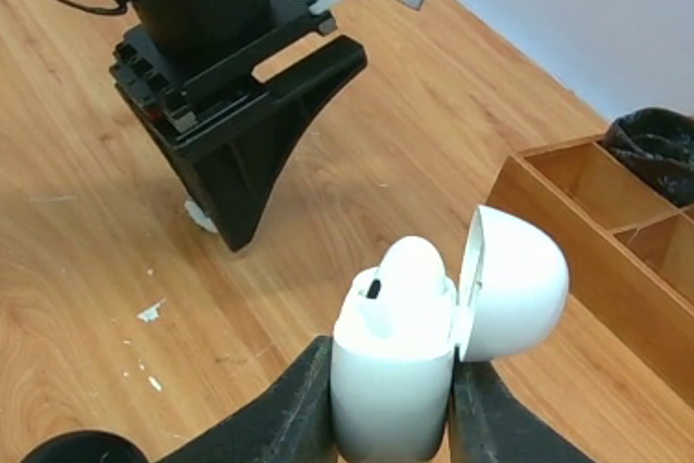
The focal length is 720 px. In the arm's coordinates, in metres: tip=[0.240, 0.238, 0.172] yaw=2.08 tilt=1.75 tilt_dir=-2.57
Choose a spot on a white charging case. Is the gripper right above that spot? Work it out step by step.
White charging case: pixel (397, 347)
Spot straight below the gripper: (395, 355)
Error right in the image ≈ -0.006 m
Error up in the image ≈ -0.019 m
Image right, in the arm's axes = (cos(yaw), sin(yaw)) = (cos(2.08), sin(2.08)) = (-0.487, 0.873)
Image up, in the arm's axes = (-sin(yaw), cos(yaw)) = (-0.873, -0.487)
Move = error right × image right + error up × image up = -0.006 × (-0.487, 0.873) + (-0.019) × (-0.873, -0.487) = (0.020, 0.004) m
Target = tip + move = (0.240, 0.238) + (0.020, 0.004) = (0.260, 0.242) m
Distance to move = √(0.020² + 0.004²) = 0.02040 m
Lined up (within 0.02 m)? 0.02040 ≥ 0.02, so no
